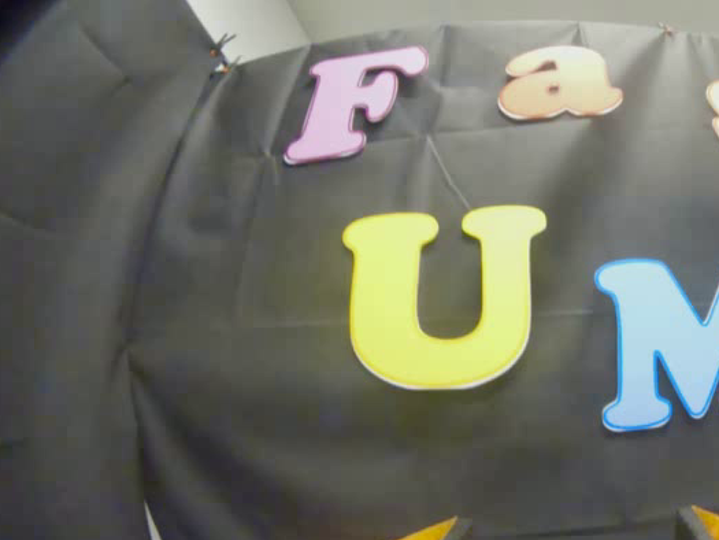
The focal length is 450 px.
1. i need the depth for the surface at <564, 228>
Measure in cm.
69.5
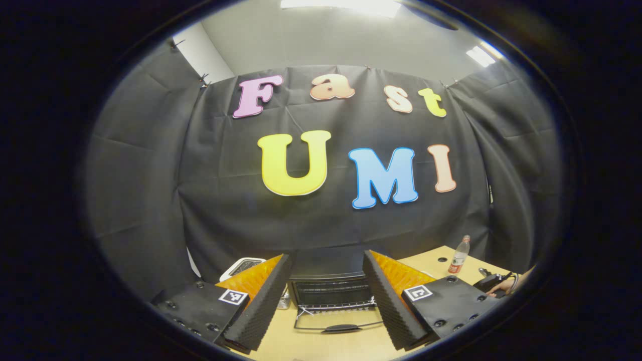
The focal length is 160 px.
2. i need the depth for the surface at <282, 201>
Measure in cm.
71.5
